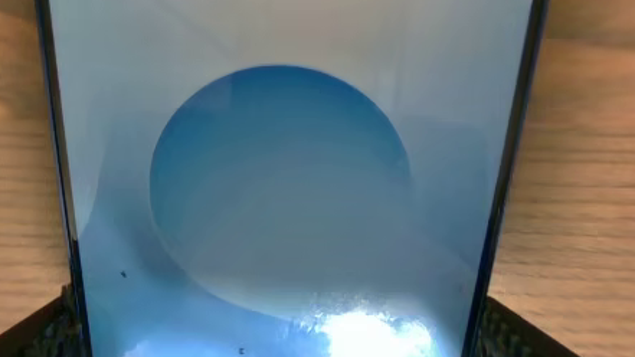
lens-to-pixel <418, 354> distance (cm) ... 9
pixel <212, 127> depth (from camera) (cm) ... 7
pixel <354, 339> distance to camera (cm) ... 9
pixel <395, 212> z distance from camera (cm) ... 8
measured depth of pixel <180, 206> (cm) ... 8
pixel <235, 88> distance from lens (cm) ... 7
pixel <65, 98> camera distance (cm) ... 7
